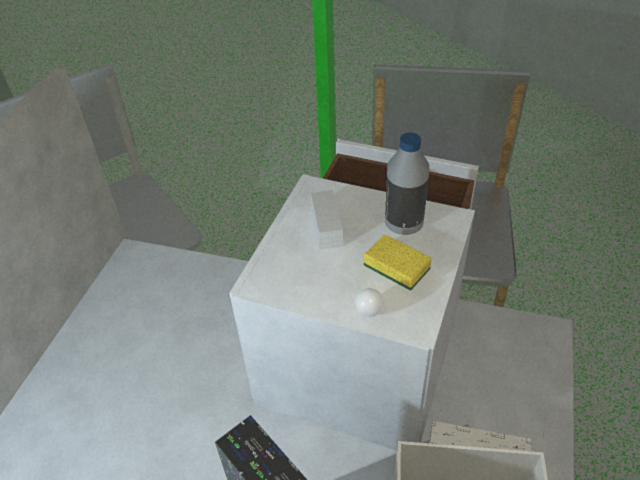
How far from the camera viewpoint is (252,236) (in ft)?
8.135

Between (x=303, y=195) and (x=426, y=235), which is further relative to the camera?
(x=303, y=195)

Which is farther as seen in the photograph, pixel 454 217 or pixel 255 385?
pixel 255 385

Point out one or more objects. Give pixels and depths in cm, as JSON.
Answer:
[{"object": "bottle", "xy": [407, 187], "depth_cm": 91.2}, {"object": "sponge", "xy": [397, 262], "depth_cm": 90.5}]

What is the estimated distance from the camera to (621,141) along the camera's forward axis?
9.260ft

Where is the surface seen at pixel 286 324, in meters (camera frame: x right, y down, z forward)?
(-0.049, 0.123, 0.905)

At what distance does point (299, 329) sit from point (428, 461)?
0.269 meters

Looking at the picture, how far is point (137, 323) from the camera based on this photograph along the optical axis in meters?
1.263

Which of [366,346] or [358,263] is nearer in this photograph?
[366,346]

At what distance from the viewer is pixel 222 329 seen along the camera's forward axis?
1.244 meters

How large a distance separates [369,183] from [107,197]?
57.3cm

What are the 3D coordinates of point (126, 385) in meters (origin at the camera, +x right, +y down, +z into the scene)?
(-0.361, 0.272, 1.160)

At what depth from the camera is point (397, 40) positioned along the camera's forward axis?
3.574 metres

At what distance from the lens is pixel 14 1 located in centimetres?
416.2

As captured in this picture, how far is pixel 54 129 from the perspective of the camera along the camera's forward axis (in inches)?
44.94

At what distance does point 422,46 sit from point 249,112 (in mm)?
1114

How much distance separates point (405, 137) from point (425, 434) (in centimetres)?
51.6

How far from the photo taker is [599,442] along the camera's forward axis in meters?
1.814
